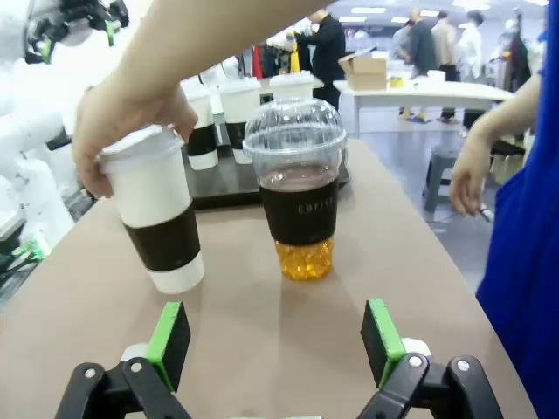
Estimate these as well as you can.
What's the range from the camera to the surface at (405, 305) (centimeters)? Answer in JSON.
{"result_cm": 27.6}
How long would a straight line from the surface at (210, 296) to the surface at (444, 211) be (centimeters)? Answer in JSON.
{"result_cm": 210.8}
What distance separates the surface at (320, 192) from the camera (centimeters)? Answer in JSON.
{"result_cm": 26.5}
Does the surface at (79, 65) or the surface at (210, 296) sit farther from the camera? Answer in JSON.
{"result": "surface at (79, 65)"}
Quick check: how far is the surface at (405, 305) from the surface at (166, 326) (centimeters)? Answer in JSON.
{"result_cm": 23.3}
Could you check if the surface at (444, 211) is closer to the camera than 100 centimetres? Answer in JSON.
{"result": false}
Quick one: depth of the surface at (65, 31) (centimeters)? Answer in JSON.
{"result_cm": 31.5}
